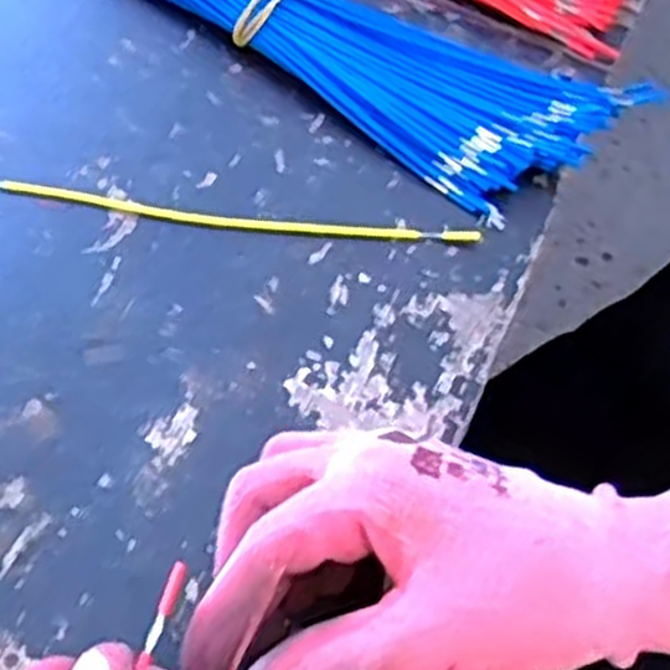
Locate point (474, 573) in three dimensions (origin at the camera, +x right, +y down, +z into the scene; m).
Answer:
(0.036, 0.063, 0.276)

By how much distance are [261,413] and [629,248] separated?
0.851 meters

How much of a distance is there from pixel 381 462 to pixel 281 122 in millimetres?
206

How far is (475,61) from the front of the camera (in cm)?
46.0

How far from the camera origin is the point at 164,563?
0.338m

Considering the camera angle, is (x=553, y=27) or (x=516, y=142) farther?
(x=553, y=27)

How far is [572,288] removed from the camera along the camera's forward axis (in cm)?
109.7

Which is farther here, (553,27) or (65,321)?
(553,27)

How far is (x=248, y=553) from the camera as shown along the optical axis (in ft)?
0.943

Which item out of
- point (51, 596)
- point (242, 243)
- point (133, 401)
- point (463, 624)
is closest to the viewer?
point (463, 624)

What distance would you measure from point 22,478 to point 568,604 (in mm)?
187

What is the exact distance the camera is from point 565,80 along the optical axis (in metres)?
0.471

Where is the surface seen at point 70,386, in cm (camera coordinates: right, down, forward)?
(-10.1, 2.0, 36.5)

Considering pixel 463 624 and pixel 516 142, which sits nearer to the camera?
pixel 463 624

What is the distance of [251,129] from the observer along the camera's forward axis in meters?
0.434

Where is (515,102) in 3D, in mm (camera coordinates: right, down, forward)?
(83, -108, 451)

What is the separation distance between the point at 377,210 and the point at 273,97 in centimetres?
7.9

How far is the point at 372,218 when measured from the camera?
0.418m

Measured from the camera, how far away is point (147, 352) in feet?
1.232

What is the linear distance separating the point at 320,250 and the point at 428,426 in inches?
3.41

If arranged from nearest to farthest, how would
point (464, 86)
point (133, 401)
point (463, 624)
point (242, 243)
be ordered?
point (463, 624) < point (133, 401) < point (242, 243) < point (464, 86)

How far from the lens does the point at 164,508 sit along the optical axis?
347 mm

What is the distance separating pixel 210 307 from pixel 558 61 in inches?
8.75
